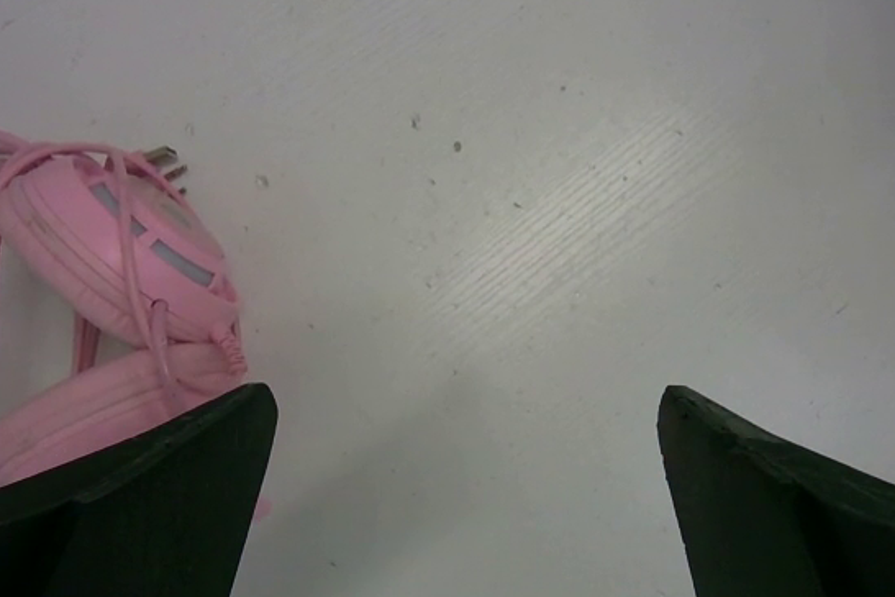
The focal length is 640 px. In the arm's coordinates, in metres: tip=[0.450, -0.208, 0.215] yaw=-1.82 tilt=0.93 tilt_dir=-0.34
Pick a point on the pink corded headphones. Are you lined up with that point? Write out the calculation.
Pink corded headphones: at (99, 225)
Spot straight below the gripper: (432, 372)
Offset right in the picture ≈ -0.130 m
Offset up in the picture ≈ 0.060 m
Picture right, in the arm's axes = (cos(yaw), sin(yaw)) = (cos(-1.82), sin(-1.82)) = (-0.247, -0.969)
Picture up, in the arm's axes = (-sin(yaw), cos(yaw)) = (0.969, -0.247)
Move = offset right · picture right + offset up · picture up = -0.130 · (-0.247, -0.969) + 0.060 · (0.969, -0.247) = (0.090, 0.111) m
Target = tip + move = (0.450, -0.208) + (0.090, 0.111) = (0.540, -0.097) m
Length of the move = √(0.090² + 0.111²) = 0.143 m
Lined up (within 0.02 m)? 0.143 ≥ 0.02, so no
